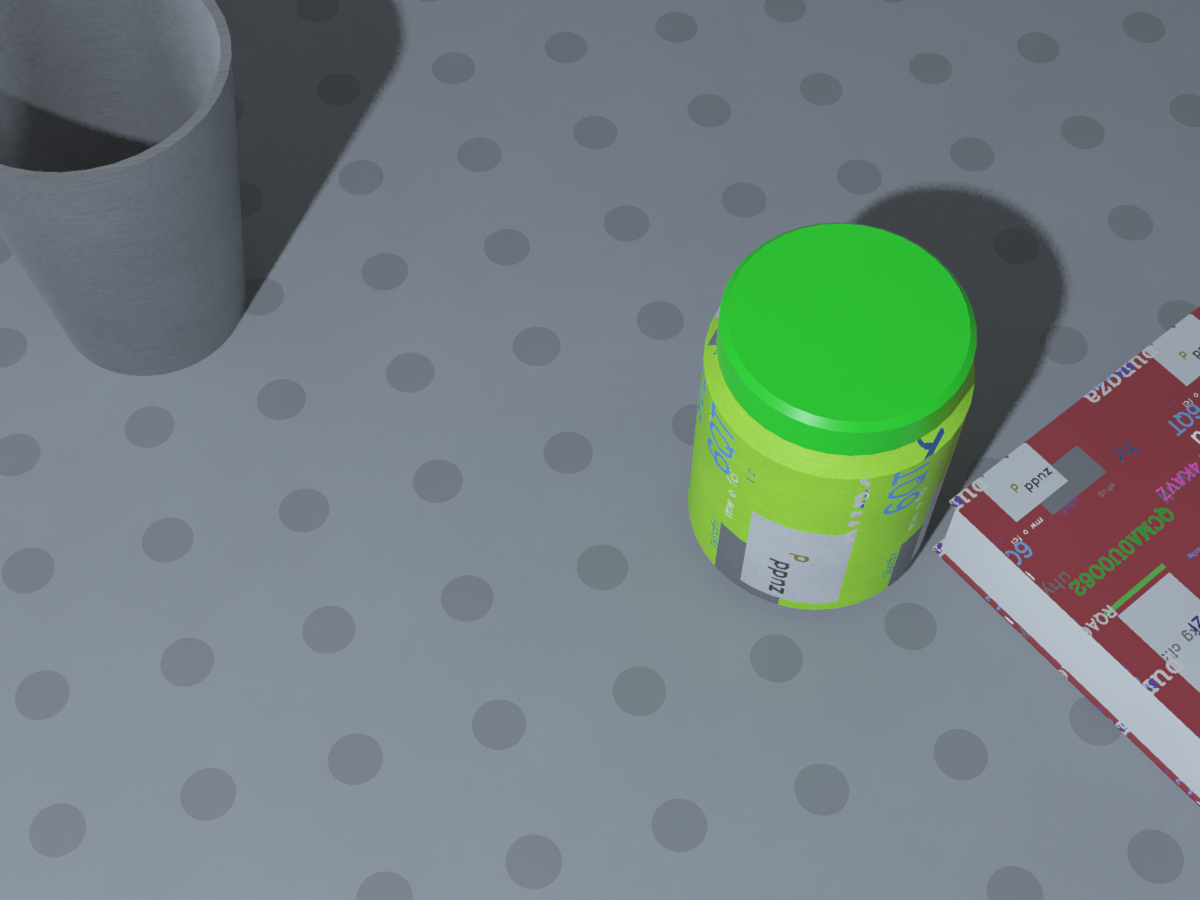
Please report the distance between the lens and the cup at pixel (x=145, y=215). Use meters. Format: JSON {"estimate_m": 0.498}
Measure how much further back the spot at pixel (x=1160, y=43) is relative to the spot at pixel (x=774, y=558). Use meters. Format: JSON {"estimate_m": 0.150}
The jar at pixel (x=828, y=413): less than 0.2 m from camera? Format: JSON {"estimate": false}
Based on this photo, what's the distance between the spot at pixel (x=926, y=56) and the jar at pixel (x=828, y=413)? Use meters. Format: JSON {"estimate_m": 0.249}
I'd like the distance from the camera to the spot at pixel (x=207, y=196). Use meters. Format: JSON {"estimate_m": 0.514}
